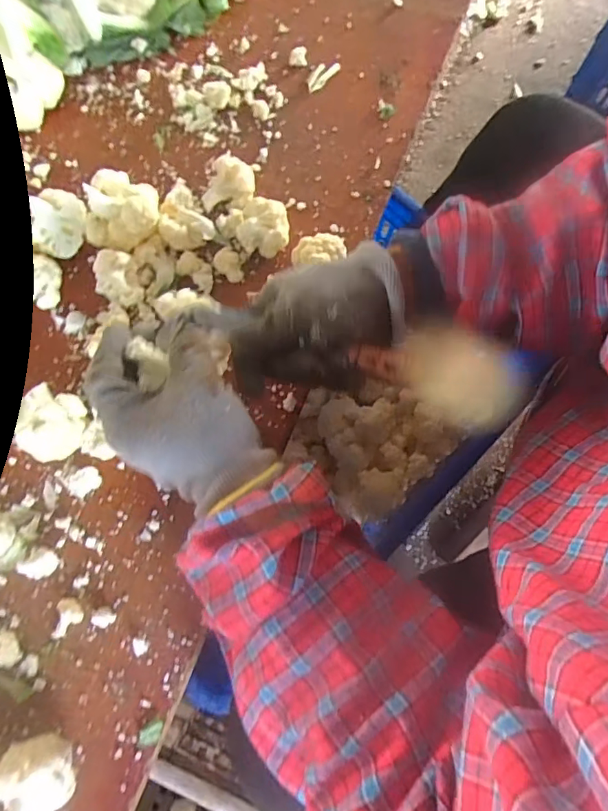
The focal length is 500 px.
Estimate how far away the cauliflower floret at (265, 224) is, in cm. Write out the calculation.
Opposite edges: (263, 197), (263, 257)
Real span ~ 5.4 cm
Apparent span = 257 - 197 = 60 px
Depth = focal length * real span / apparent span = 500 * 5.4 / 60 = 45.0 cm
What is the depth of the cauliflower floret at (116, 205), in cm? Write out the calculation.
Opposite edges: (121, 171), (121, 251)
Real span ~ 7.0 cm
Apparent span = 251 - 171 = 80 px
Depth = focal length * real span / apparent span = 500 * 7.0 / 80 = 43.8 cm
